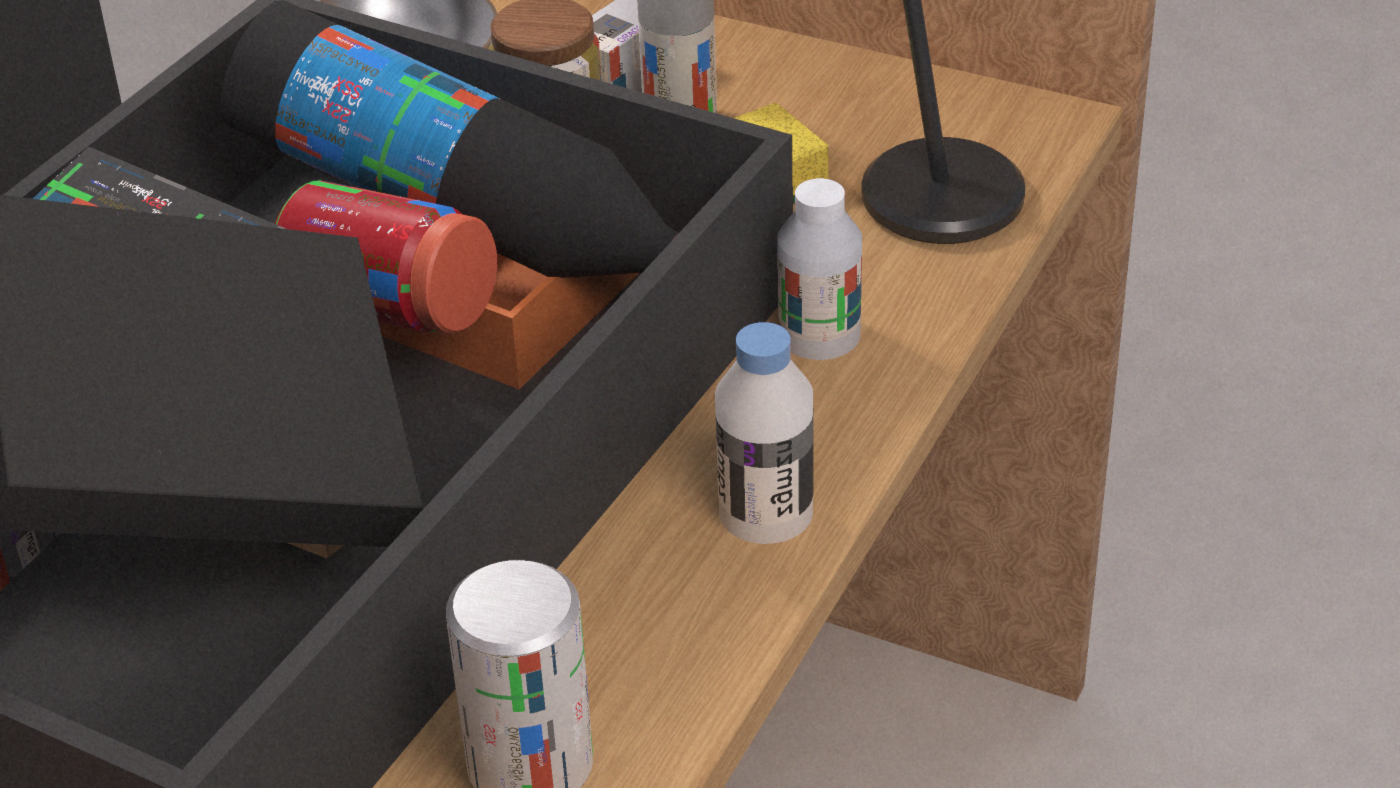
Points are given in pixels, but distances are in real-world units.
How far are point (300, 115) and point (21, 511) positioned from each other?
1.263 feet

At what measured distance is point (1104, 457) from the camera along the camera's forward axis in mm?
1944

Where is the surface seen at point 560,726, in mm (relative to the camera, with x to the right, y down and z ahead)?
(-70, 166, 1210)

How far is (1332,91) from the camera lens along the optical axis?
2842 mm

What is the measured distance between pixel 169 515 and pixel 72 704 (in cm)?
14.5

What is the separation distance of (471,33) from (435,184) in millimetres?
343

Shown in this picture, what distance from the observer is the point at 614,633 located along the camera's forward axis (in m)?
1.341

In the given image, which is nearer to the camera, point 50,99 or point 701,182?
point 701,182

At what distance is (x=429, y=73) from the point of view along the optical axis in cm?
150.0

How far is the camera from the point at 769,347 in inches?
52.16

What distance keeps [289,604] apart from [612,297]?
0.324 m

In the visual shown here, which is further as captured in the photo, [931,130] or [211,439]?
[931,130]

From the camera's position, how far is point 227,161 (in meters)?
1.647

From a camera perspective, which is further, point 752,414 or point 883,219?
point 883,219

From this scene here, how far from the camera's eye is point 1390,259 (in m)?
2.590

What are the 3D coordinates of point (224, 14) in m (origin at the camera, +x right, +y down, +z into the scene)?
(-0.599, -0.478, 3.051)

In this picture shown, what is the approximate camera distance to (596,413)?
1367 millimetres
